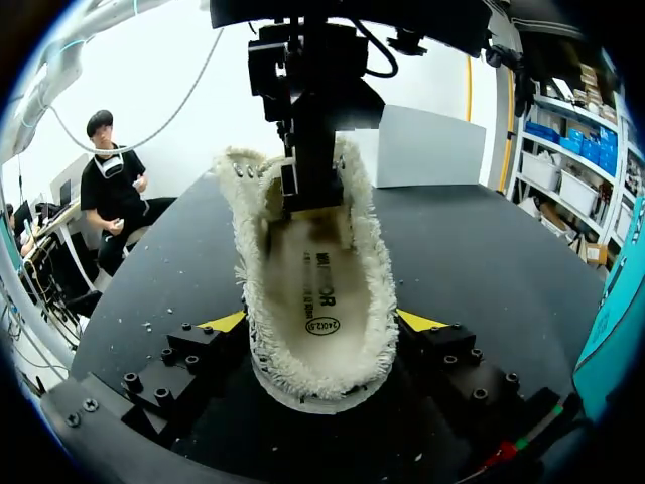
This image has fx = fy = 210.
What's the distance to the point at x=253, y=306 from the camera position? Reply in plain English. It's roughly 87 mm from the lens.
How far does the camera sit from the point at x=460, y=217? Reply in plain English. It's about 248 mm away.
Which is the more faraway one, the point at x=447, y=316 or the point at x=234, y=324? Reply in plain English. The point at x=447, y=316, it's more distant.
Compute the depth of the point at x=424, y=273 in camera coordinates. Reply in plain English. Depth: 161 mm.
From the camera, how far is the point at x=240, y=171? Reply in plain English. Approximately 117 mm.
From the camera, how far is the point at x=461, y=246? Reply in plain English. Estimated at 192 mm.
